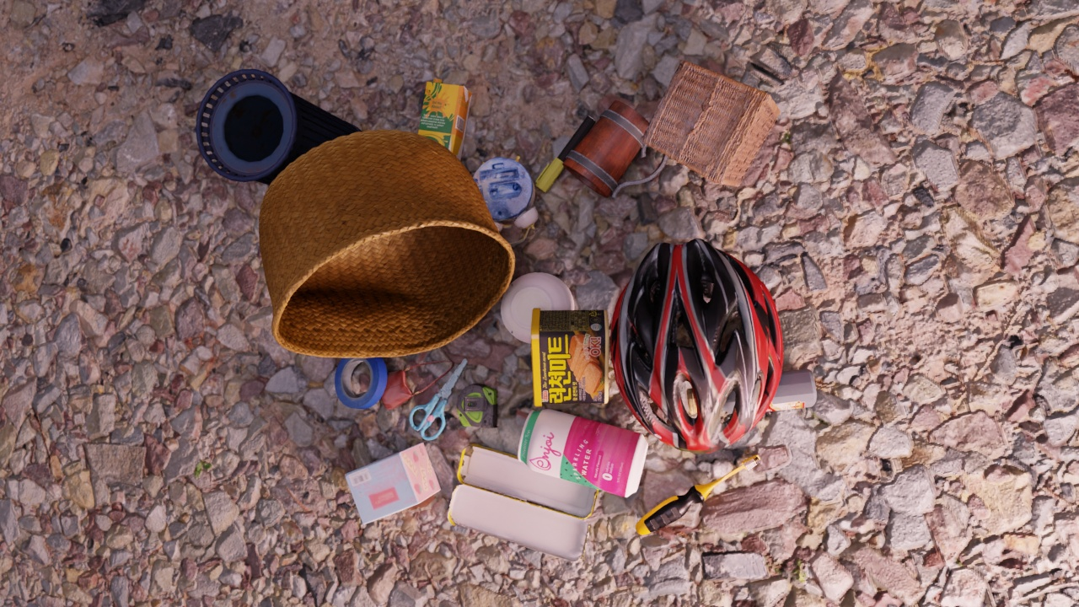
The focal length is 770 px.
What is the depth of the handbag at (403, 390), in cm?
115.4
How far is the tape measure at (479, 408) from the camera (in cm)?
112.4
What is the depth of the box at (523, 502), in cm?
111.7
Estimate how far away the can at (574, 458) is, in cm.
106.3
